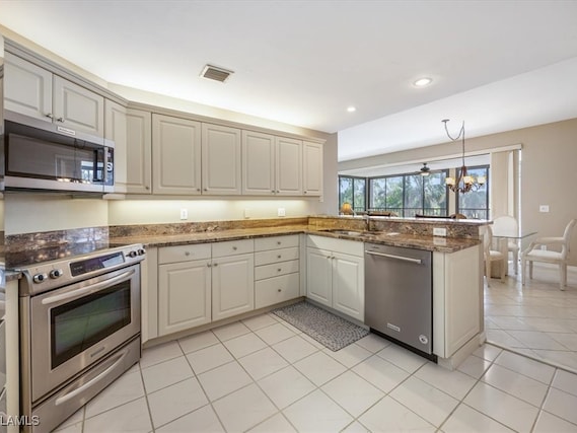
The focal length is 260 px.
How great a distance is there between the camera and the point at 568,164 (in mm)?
4483

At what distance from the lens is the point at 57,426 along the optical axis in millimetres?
1507

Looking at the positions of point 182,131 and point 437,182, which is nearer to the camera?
point 182,131

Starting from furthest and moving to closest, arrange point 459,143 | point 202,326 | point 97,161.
1. point 459,143
2. point 202,326
3. point 97,161

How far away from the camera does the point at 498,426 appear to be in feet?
4.71

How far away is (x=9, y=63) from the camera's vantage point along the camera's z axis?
162cm

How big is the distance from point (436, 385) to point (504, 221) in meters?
3.73

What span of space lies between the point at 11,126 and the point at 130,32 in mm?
982

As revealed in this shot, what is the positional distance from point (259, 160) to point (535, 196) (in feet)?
17.3

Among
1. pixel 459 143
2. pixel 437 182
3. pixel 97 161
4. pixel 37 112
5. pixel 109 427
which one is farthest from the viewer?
pixel 437 182

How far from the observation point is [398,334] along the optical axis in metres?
2.21

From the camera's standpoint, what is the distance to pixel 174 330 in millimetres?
2363

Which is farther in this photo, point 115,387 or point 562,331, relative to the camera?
point 562,331

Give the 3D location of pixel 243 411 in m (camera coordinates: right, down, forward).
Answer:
(-0.27, 1.18, 1.60)

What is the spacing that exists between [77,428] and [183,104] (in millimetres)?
2871

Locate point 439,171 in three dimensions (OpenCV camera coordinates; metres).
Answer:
(4.19, -1.24, 7.22)

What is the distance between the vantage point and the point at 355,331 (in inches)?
100

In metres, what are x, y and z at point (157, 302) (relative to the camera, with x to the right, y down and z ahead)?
(-1.11, 0.73, 2.28)

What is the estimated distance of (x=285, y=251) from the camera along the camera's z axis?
306 cm

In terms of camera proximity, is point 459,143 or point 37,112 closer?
point 37,112

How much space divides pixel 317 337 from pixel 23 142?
2.57 m

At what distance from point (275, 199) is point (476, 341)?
2.69 metres

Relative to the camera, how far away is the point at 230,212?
11.0ft
